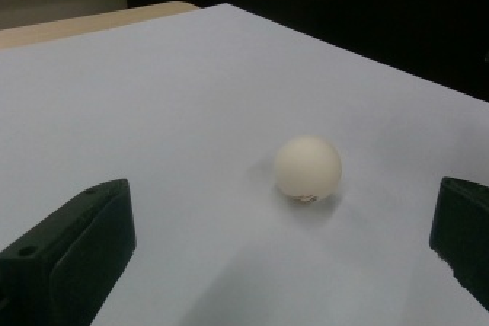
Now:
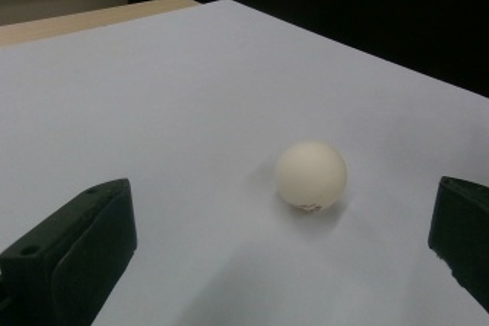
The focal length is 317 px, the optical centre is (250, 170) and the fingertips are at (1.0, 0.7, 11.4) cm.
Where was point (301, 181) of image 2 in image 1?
[299, 173]
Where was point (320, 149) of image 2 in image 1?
[317, 143]
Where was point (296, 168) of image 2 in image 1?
[293, 161]
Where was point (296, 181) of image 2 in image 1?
[293, 173]
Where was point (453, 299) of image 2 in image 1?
[451, 294]
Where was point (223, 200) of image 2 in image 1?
[223, 193]
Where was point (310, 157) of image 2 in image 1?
[307, 152]
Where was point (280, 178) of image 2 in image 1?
[278, 171]
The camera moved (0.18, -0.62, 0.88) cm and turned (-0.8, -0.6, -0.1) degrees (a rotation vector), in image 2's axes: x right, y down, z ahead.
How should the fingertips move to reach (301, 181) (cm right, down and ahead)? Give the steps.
Same point in image 1: (299, 173)
Lens distortion: small
Corrected for the turn = (299, 173) rotated by (0.8, 0.6, 0.1) degrees = (302, 169)
Parallax in y = 169 - 181 = -12 px
Pixels from centre = 169 - 170 = -1 px
Depth = (focal length · move down - pixels from centre · move ahead) / parallax = (317 · (-0.62) - (-1) · 0.88) / (-12) = (-196.54 - (-0.88)) / (-12) = -195.66 / (-12) = 16.3 cm
Right of the camera = (x - centre x) · depth / focal length = (301 - 250) · 16.3 / 317 = 2.6 cm
Down from the camera = (y - centre y) · depth / focal length = (181 - 170) · 16.3 / 317 = 0.6 cm
From the fingertips = (right, down, depth) - fingertips = (2.6, 0.6, 16.3) - (1.0, 0.7, 11.4) = (1.6, -0.1, 4.9) cm
Between the fingers? no
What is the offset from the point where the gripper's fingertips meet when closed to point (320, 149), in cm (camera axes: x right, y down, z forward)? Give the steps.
Same point in image 1: (317, 143)
Lens distortion: small
Corrected for the turn = (317, 143) rotated by (0.8, 0.6, 0.1) degrees = (321, 139)
Parallax in y = 139 - 149 = -10 px
Pixels from centre = 139 - 170 = -31 px
Depth = (focal length · move down - pixels from centre · move ahead) / parallax = (317 · (-0.62) - (-31) · 0.88) / (-10) = (-196.54 - (-27.28)) / (-10) = -169.26 / (-10) = 16.9 cm
Right of the camera = (x - centre x) · depth / focal length = (320 - 250) · 16.9 / 317 = 3.7 cm
Down from the camera = (y - centre y) · depth / focal length = (149 - 170) · 16.9 / 317 = -1.1 cm
From the fingertips = (right, down, depth) - fingertips = (3.7, -1.1, 16.9) - (1.0, 0.7, 11.4) = (2.7, -1.8, 5.5) cm
Between the fingers? no
